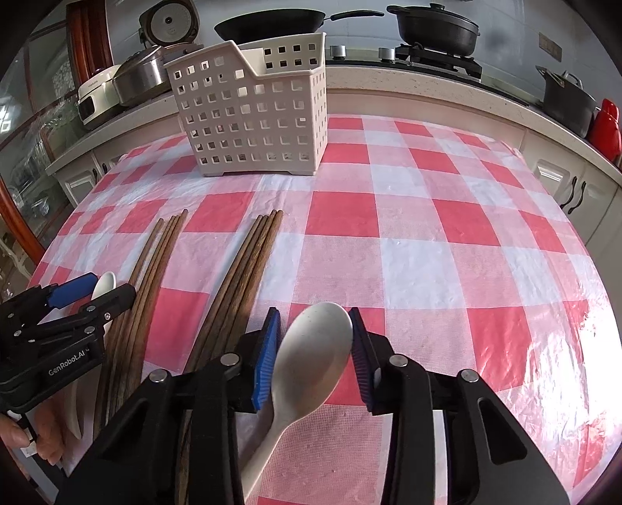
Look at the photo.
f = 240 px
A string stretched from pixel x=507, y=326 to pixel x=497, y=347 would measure 2 cm.
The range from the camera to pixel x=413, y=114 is 34 cm.
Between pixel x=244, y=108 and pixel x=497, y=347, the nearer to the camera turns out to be pixel x=497, y=347.
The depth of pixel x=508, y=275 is 14 cm.
